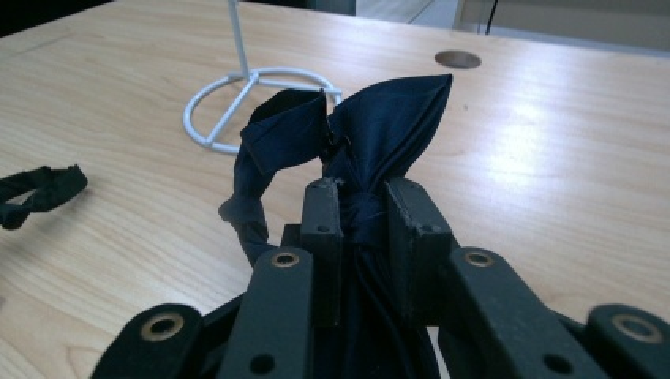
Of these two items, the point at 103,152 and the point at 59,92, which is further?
the point at 59,92

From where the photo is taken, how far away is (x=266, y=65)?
36.6cm

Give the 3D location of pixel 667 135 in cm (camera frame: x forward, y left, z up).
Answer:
(26.5, -25.9, 4.2)

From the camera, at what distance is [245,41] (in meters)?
0.42

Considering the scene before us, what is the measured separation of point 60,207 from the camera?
0.22 metres

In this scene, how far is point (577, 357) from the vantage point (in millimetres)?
46

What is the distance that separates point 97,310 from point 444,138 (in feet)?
0.82

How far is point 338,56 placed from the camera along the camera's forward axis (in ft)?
1.24

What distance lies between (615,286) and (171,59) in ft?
1.43

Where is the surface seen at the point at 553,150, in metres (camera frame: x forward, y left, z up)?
(0.255, -0.164, 0.029)

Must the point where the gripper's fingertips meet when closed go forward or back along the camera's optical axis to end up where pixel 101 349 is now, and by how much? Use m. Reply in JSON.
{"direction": "forward", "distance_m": 0.046}

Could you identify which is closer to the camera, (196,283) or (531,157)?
(196,283)

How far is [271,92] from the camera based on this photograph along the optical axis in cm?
32.4

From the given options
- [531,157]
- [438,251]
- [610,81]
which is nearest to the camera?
[438,251]

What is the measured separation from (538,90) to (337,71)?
192 mm

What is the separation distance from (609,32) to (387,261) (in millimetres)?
1558

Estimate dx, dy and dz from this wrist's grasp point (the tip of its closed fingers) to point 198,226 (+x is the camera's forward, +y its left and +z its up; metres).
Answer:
(0.097, 0.092, -0.016)

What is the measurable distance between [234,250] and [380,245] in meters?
0.13

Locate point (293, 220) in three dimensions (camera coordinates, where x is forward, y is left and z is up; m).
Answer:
(0.211, 0.025, -0.019)

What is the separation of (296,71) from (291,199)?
0.566ft

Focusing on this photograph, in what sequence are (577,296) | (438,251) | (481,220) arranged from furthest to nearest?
(481,220) → (577,296) → (438,251)

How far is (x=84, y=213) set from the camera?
0.718 ft

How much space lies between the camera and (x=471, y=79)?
1.102 feet

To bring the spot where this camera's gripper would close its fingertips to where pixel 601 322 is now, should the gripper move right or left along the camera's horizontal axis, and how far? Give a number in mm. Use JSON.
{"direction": "right", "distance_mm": 34}

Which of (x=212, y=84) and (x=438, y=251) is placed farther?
(x=212, y=84)

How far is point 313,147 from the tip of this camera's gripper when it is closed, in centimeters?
2.6

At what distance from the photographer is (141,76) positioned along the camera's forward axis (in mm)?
356
